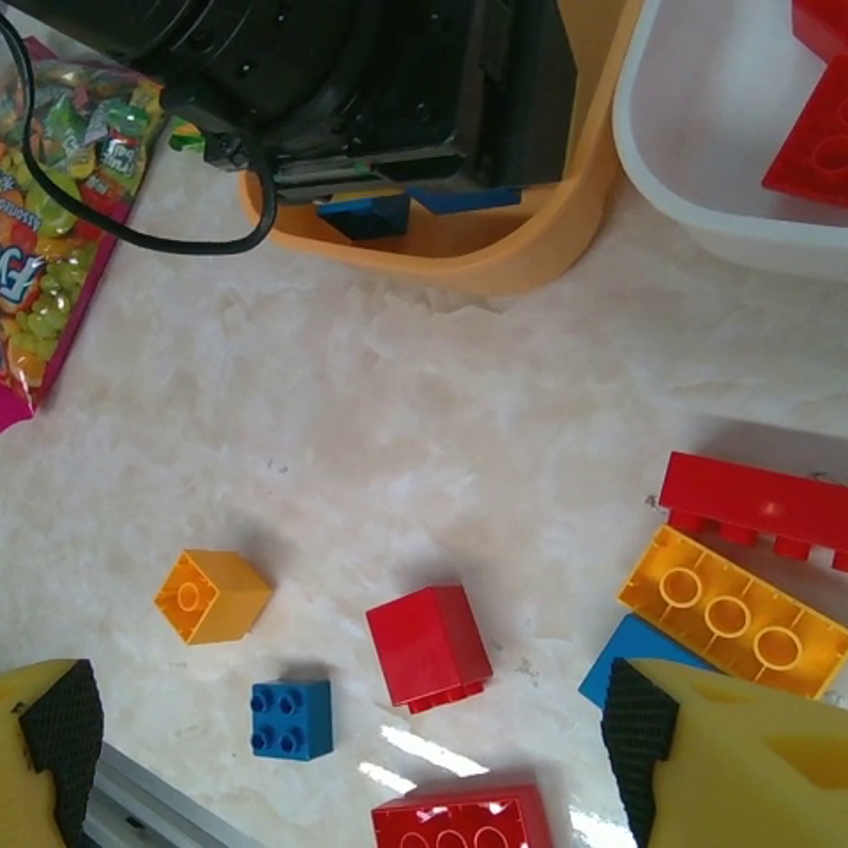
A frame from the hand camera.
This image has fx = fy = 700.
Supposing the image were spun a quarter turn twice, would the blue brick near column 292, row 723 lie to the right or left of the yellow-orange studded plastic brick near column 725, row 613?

right

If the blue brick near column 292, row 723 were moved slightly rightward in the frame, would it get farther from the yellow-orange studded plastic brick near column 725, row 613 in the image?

no

